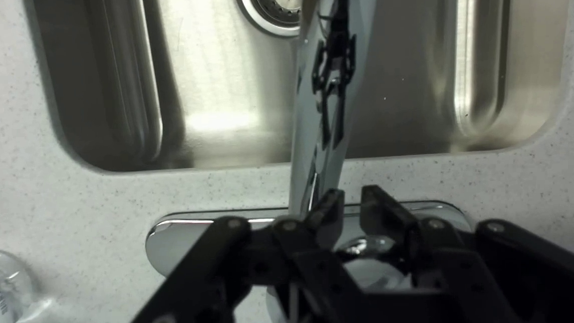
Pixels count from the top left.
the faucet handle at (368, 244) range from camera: 11.7 cm
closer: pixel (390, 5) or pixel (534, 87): pixel (534, 87)
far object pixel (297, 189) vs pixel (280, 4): pixel (280, 4)
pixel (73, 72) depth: 31.6 cm
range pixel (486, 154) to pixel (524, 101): 8.7 cm
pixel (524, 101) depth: 31.9 cm
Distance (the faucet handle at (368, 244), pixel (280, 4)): 35.5 cm
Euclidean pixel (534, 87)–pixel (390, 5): 16.6 cm
